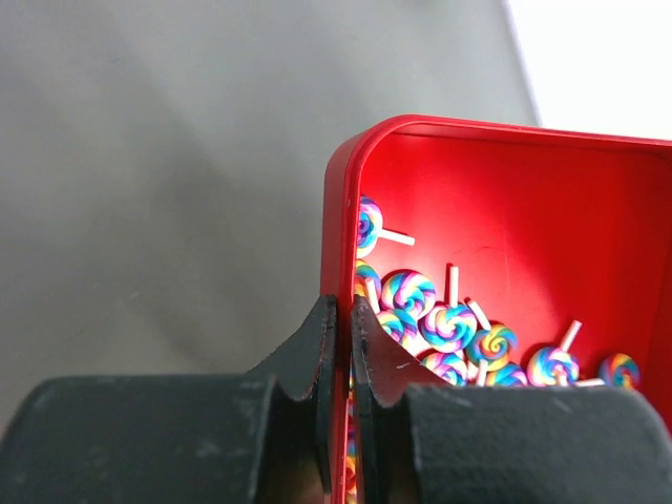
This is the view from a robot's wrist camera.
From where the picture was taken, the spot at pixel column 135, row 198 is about 7.1 inches away.
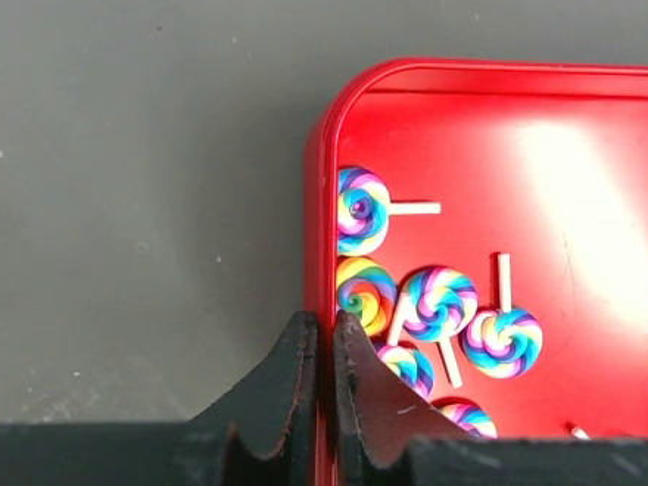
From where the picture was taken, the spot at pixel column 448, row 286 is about 7.3 inches away.
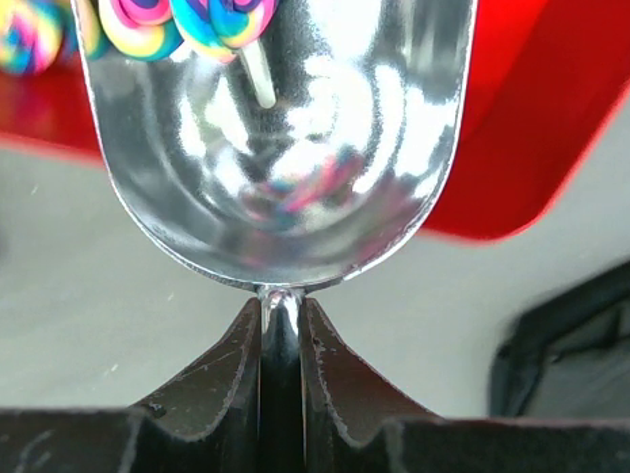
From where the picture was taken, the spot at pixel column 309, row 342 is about 4.1 inches away.
